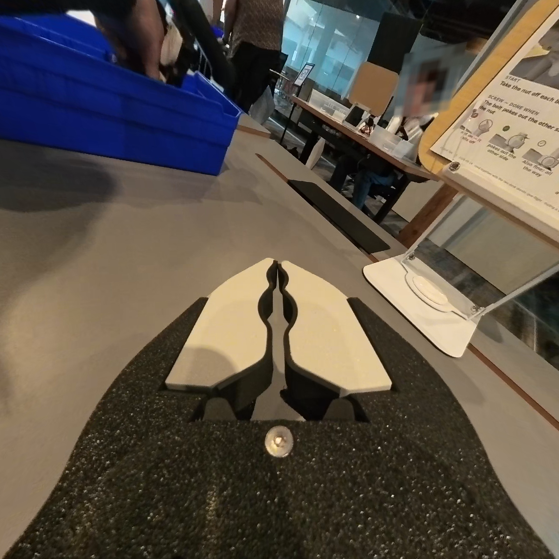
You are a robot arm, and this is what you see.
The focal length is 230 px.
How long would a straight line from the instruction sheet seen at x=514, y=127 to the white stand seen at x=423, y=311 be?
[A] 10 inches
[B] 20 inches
A
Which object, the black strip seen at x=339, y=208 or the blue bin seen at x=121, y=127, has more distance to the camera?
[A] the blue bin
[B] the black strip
B
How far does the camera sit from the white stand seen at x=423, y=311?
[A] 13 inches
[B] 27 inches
A
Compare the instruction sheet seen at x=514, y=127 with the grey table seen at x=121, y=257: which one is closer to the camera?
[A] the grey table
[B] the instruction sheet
A
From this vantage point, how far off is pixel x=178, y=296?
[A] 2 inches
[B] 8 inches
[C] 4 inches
B
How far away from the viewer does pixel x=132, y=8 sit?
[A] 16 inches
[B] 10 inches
B
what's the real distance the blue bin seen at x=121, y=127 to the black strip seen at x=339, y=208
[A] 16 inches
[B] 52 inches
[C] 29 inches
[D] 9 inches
A
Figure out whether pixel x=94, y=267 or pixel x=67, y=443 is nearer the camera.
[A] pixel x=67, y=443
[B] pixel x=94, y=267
A
